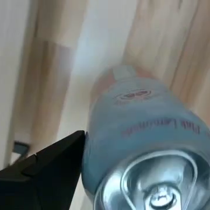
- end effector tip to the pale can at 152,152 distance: 4.2 centimetres.
